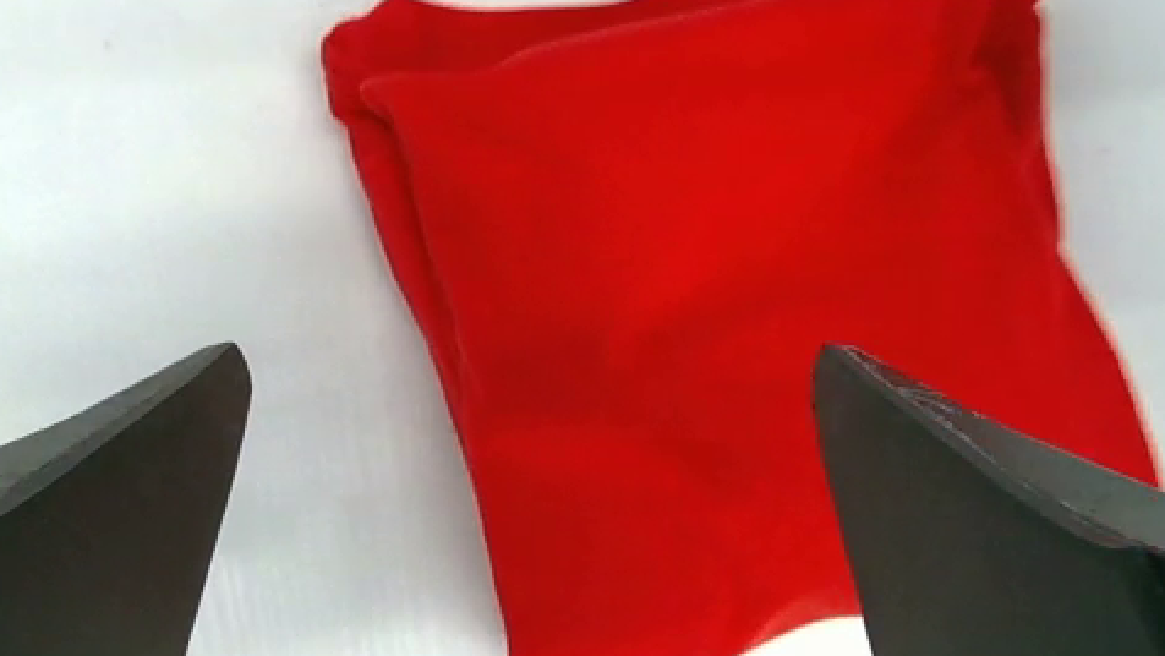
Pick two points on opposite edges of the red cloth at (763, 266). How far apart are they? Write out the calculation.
Real span ≈ 19.8 cm
Endpoints: (438, 369), (1052, 176)
Span in pixels = √((1052 − 438)² + (369 − 176)²) = 644 px
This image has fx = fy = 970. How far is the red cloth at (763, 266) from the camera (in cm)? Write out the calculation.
Distance = focal length × real span / span in pixels = 970 × 19.8 / 644 = 29.8 cm
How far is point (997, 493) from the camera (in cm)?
9.1
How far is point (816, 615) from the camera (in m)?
0.270
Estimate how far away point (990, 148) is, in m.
0.288
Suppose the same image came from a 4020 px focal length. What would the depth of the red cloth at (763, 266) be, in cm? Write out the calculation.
Distance = focal length × real span / span in pixels = 4020 × 19.8 / 644 = 123.6 cm
